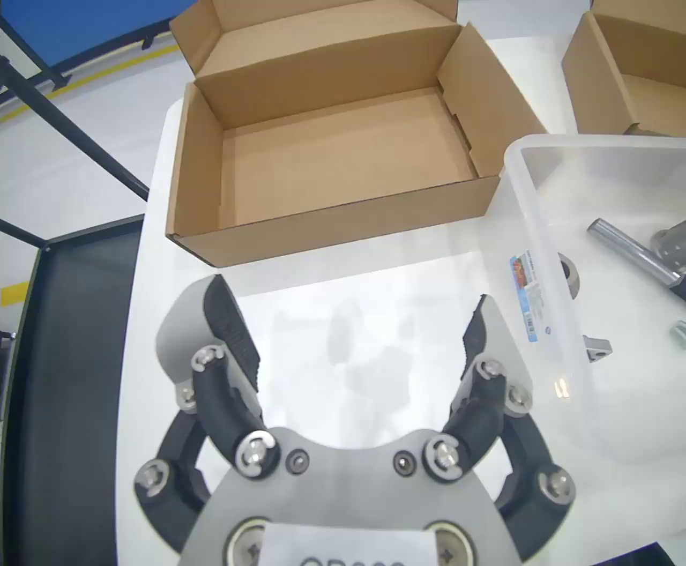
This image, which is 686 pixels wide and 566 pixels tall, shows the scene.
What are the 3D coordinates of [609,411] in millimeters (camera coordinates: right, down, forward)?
(213, 100, 183)

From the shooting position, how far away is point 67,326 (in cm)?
45.2

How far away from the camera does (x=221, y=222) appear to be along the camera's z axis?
0.277 m

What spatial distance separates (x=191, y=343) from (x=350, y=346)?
6.02 inches

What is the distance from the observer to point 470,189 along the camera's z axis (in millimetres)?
205

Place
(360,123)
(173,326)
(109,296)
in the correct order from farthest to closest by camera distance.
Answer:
(109,296) → (360,123) → (173,326)

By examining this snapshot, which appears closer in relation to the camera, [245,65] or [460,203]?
[460,203]

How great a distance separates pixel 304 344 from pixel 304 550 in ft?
0.592

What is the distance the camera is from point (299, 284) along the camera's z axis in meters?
0.244

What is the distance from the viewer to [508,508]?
0.206 ft

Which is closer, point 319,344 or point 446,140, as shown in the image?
point 319,344

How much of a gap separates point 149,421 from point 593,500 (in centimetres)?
36.8

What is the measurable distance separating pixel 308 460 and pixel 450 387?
0.572 ft

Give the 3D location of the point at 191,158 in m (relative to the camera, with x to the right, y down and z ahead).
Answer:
(-0.150, -0.127, 0.250)

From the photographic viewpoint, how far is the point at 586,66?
0.261m

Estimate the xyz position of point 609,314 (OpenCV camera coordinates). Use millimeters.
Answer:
(230, 25, 204)

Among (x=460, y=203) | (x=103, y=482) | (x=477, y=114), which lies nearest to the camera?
(x=460, y=203)

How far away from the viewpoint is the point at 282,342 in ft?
0.752

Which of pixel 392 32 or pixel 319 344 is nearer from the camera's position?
pixel 319 344

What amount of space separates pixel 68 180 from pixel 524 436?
184.0cm

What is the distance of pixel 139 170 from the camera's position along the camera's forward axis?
3.490 ft

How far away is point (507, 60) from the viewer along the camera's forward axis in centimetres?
30.1

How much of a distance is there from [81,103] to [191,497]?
2.219 metres
